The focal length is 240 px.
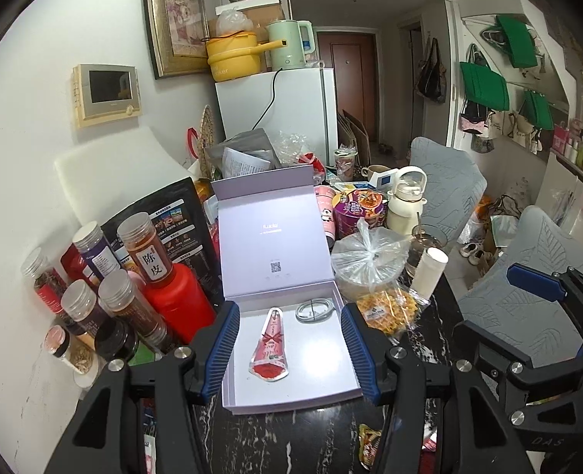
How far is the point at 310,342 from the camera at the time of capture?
405 millimetres

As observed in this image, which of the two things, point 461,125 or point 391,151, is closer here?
point 461,125

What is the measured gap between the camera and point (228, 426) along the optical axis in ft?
0.939

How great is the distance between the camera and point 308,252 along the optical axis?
469mm

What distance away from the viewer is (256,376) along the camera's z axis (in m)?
0.359

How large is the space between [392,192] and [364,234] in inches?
7.43

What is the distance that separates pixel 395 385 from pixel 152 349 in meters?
0.361

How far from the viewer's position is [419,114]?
231.2cm

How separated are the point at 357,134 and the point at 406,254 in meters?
0.899

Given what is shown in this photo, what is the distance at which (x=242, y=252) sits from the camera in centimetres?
47.3

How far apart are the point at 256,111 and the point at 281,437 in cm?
107.0

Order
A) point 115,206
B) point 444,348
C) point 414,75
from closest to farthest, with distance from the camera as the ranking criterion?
point 444,348, point 115,206, point 414,75

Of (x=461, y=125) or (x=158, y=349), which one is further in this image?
(x=461, y=125)

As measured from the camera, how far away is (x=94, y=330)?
23.8 centimetres

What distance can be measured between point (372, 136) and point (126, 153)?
3917 millimetres

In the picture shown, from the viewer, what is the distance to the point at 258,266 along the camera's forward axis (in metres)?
0.462

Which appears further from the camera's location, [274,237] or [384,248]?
[274,237]

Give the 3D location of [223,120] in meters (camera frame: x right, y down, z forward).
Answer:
(-0.302, -0.522, 0.933)

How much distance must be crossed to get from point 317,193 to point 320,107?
1.629ft

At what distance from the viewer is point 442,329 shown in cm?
38.1

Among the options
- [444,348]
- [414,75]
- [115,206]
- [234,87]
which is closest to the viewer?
[444,348]

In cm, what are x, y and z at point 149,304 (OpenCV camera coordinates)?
(-22.5, 10.6, 31.4)

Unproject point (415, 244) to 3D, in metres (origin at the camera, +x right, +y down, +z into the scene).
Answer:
(0.261, 0.015, 0.449)
